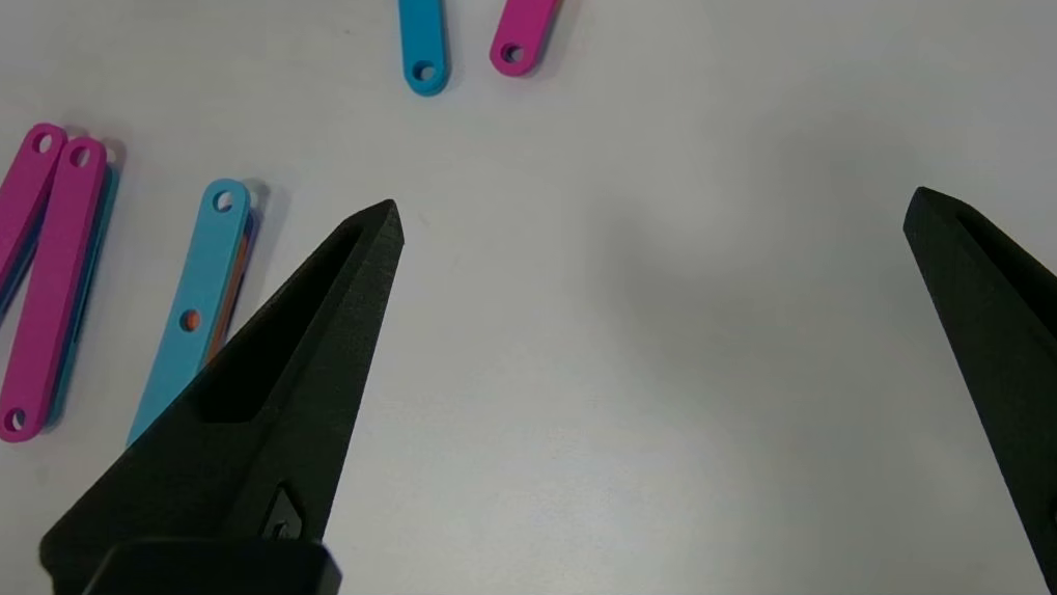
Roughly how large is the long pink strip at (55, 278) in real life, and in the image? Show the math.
Actual size ~ 12.8 cm
Endpoints: (16, 442), (89, 138)
Apparent size = sqrt((89 - 16)**2 + (442 - 138)**2) = 313 px
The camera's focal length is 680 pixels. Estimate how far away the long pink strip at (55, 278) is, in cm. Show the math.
Depth = focal length * actual size / apparent size = 680 * 12.8 / 313 = 27.8 cm
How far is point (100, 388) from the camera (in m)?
0.282
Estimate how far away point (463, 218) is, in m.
0.278
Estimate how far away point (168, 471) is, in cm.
7.1
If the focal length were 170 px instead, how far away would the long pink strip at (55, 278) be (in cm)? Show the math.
Depth = focal length * actual size / apparent size = 170 * 12.8 / 313 = 7.0 cm
